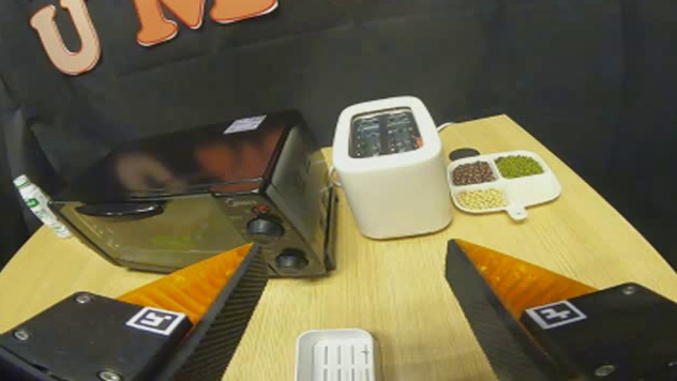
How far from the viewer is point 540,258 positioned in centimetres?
32.4

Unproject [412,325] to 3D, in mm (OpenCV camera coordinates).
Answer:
(69, 155, 316)

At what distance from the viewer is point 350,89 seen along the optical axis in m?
0.683

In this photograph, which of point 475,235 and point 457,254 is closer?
point 457,254

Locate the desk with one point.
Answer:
(409, 287)

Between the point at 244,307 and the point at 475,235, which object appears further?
the point at 475,235

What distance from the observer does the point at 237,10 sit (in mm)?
568

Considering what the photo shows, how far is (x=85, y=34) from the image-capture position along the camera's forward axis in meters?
0.602

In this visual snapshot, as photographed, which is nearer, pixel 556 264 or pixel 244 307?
pixel 244 307

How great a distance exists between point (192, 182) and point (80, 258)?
453mm

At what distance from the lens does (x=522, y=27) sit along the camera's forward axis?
0.556m

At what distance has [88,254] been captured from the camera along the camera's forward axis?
1.772 ft

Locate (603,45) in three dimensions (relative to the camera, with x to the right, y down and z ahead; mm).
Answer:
(593, -337, 549)

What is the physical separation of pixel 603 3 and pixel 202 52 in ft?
2.893

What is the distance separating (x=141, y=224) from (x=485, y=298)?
36.5 centimetres

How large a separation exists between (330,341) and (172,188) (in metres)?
0.222

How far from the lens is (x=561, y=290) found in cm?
9.2

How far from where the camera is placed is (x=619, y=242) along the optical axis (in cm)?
29.0
